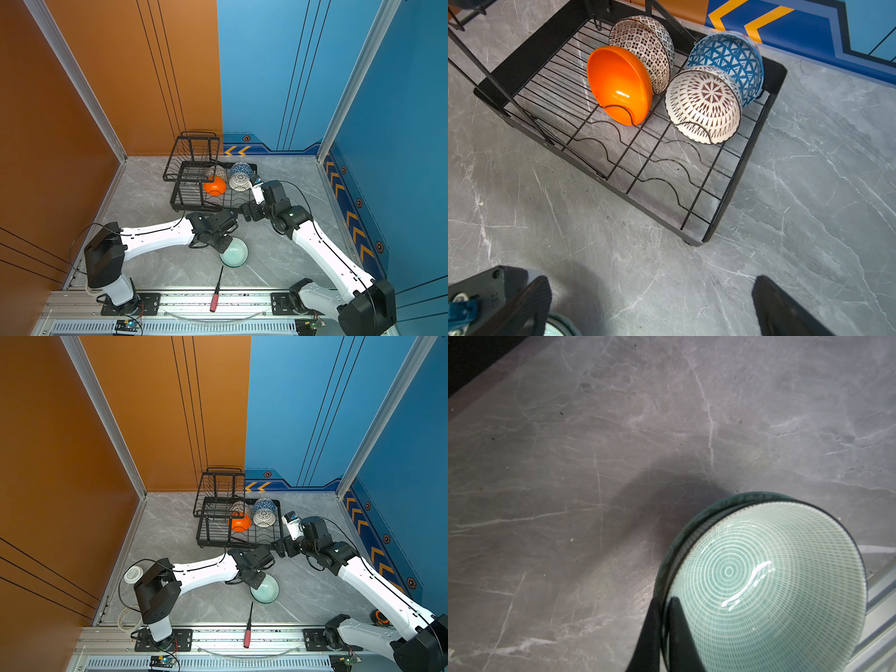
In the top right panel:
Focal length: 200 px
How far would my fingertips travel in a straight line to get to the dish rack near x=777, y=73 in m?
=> My estimate: 0.349 m.
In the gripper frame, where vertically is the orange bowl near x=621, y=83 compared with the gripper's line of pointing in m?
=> Shift 0.061 m up to line up.
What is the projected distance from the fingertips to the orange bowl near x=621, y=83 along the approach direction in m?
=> 0.291 m or so.
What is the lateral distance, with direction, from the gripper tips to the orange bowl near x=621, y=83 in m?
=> For the orange bowl near x=621, y=83: 0.051 m to the left.
